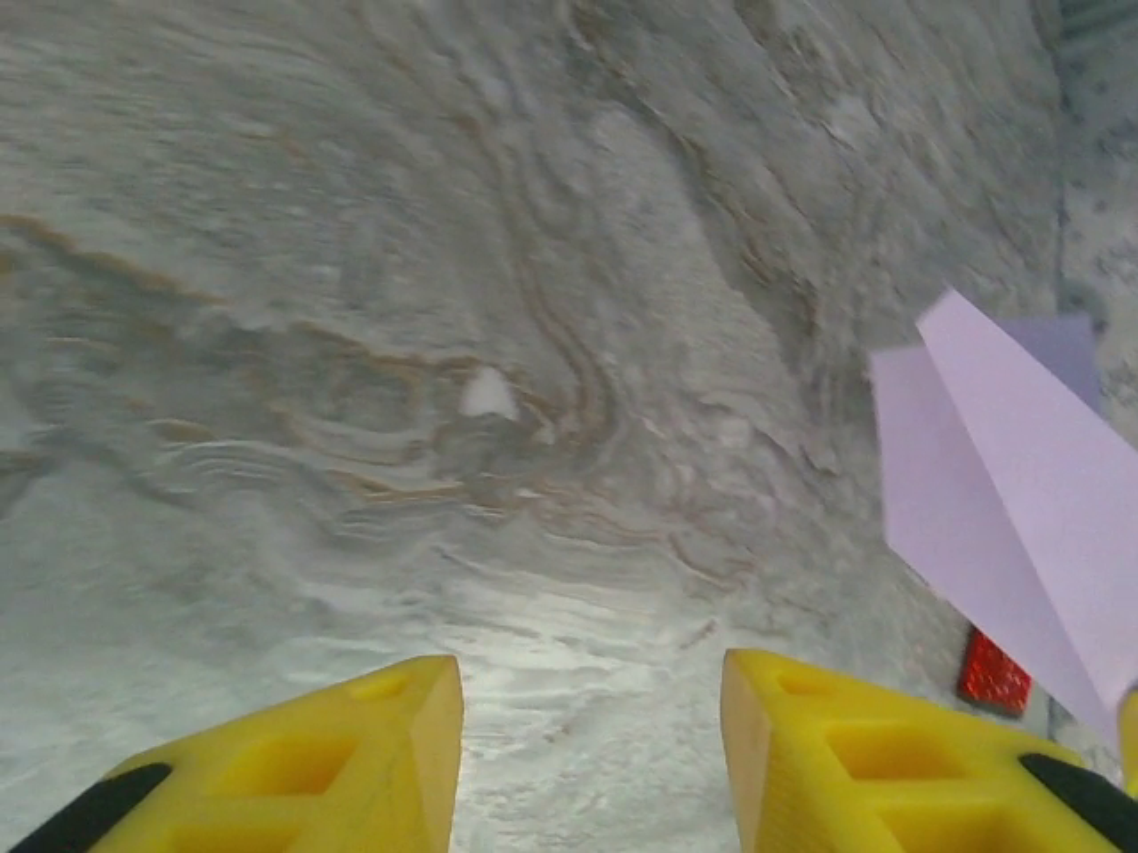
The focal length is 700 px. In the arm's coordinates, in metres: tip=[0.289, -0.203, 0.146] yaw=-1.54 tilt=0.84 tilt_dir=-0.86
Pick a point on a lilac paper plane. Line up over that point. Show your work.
Lilac paper plane: pixel (1009, 487)
Spot straight below the gripper: (276, 568)
Offset right in the picture ≈ 0.261 m
Offset up in the picture ≈ 0.018 m
Picture right, in the arm's axes = (cos(yaw), sin(yaw)) = (cos(-1.54), sin(-1.54)) = (0.031, -1.000)
Picture up, in the arm's axes = (-sin(yaw), cos(yaw)) = (1.000, 0.031)
Move = offset right × picture right + offset up × picture up = 0.261 × (0.031, -1.000) + 0.018 × (1.000, 0.031) = (0.026, -0.260) m
New position = tip + move = (0.289, -0.203) + (0.026, -0.260) = (0.315, -0.463) m
Distance to move = √(0.026² + (-0.260)²) = 0.261 m
Lined up before the move (within 0.02 m)? 0.261 ≥ 0.02, so no
